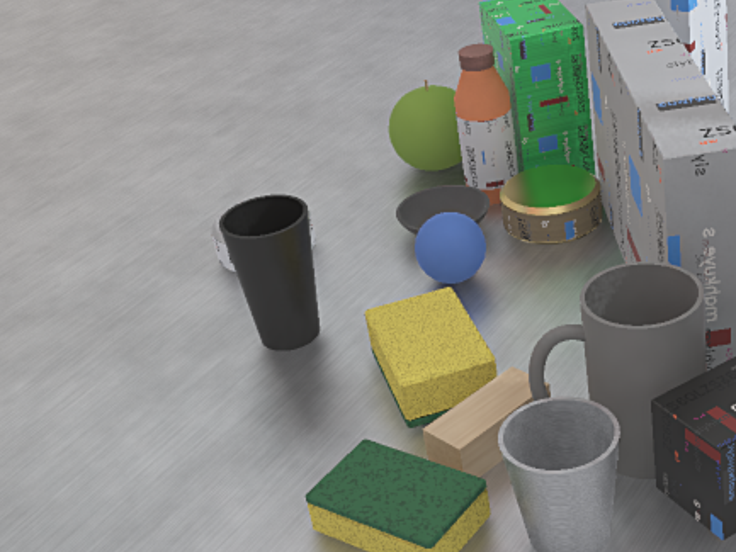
Question: The sponge @ (429, 354) and the box @ (543, 77): which one is nearer to the camera?
Answer: sponge

Question: How far does the camera sit from the bowl @ (439, 202) in meters? Just the number.
Answer: 1.134

Question: Which is at less depth: the spot at pixel (276, 9) or the can @ (551, 204)?
Answer: can @ (551, 204)

Question: I need the depth offset of the spot at pixel (434, 67) relative to the spot at pixel (510, 65), please. Measure in meters. Just the number.
Answer: 0.340

Question: The spot at pixel (441, 72) or the spot at pixel (548, 456), farther from camera?
Answer: spot at pixel (441, 72)

